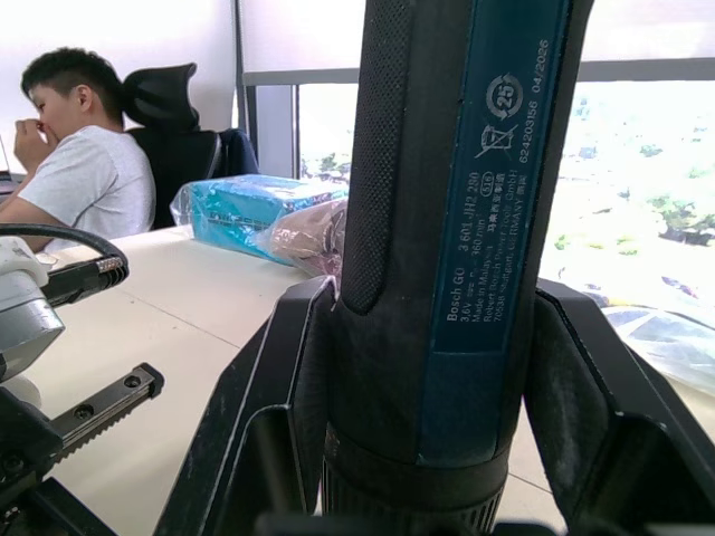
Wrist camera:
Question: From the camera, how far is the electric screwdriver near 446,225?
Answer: 6.5 centimetres from the camera.

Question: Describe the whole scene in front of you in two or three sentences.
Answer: A black and teal Bosch tool with printed labelling fills the middle of the view, between two black gripper fingers. Behind it is a pale table with a blue package in clear plastic and another plastic-wrapped item, and part of some mechanical equipment is at the left. Further back, someone in a light grey T-shirt sits by a black office chair with a hand near their face, and large windows with blinds let in bright daylight.

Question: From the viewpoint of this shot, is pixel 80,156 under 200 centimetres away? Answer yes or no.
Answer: Yes.

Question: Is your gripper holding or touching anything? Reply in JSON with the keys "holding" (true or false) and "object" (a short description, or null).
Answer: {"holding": true, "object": "black and teal Bosch GO electric screwdriver"}

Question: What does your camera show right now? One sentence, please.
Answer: A dark Bosch GO tool is held upright between two black gripper fingers above a pale tabletop, with a person sitting in the background near bright windows.

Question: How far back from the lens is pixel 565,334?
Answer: Its depth is about 6.8 centimetres.

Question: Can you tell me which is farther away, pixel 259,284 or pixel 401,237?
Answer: Pixel 259,284 is more distant.

